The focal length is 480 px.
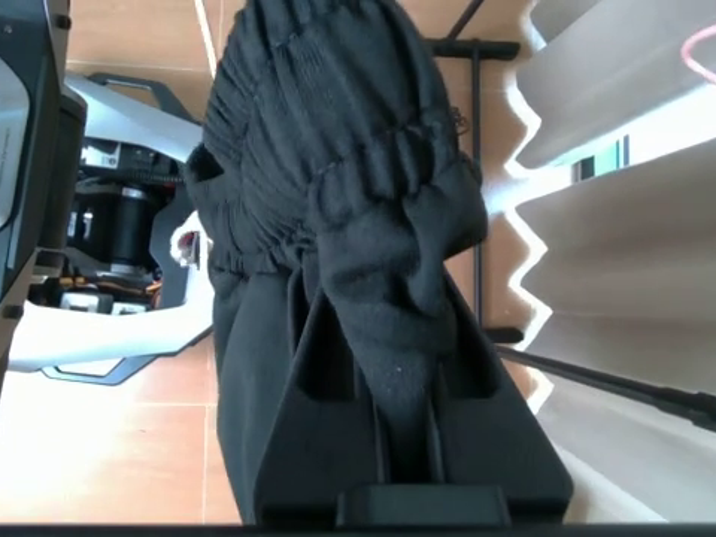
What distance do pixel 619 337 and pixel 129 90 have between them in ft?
3.653

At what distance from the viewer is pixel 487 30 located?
1208 millimetres

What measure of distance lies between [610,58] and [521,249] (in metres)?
0.476

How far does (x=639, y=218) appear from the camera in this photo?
885 mm

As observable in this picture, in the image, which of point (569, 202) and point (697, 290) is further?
point (569, 202)

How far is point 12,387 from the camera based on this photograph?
3.593 feet

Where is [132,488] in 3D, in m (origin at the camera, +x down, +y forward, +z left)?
(0.530, 1.135, 0.544)

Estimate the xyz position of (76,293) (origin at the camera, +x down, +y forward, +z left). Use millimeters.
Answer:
(50, 958, 572)

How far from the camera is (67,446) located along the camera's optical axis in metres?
1.111

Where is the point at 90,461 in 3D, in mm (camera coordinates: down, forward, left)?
(460, 1119, 638)

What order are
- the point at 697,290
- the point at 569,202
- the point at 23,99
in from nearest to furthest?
the point at 23,99 → the point at 697,290 → the point at 569,202

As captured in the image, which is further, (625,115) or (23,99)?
(625,115)

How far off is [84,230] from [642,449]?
3.802ft

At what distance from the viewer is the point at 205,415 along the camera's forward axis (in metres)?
1.166

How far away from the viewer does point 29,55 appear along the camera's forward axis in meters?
0.340

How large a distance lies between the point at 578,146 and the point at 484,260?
33.7 centimetres

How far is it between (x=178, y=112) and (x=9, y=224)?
69.1 cm

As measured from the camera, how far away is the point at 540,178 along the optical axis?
1.217 metres

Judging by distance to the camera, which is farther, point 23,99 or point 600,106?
point 600,106

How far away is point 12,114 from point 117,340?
2.193 feet

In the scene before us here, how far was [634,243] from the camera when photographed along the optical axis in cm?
90.8

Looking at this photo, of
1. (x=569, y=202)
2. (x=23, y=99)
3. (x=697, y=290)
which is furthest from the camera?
(x=569, y=202)

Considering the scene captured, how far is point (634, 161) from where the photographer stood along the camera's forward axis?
90.9 centimetres
